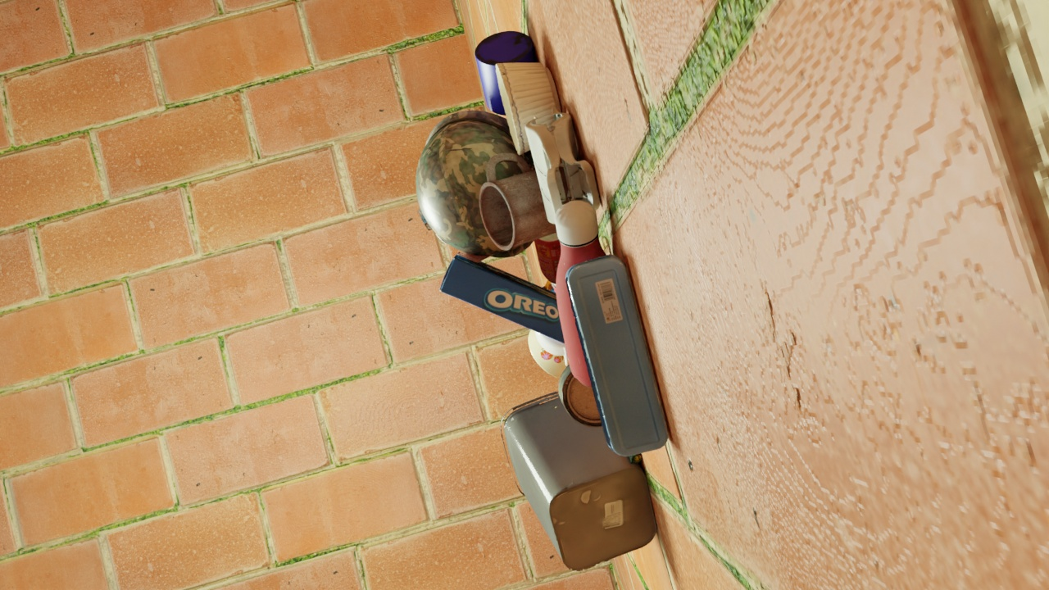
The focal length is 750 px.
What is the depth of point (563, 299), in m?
0.80
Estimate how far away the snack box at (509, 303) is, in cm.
114.8
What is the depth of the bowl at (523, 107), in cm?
94.7
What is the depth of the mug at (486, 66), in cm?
103.9
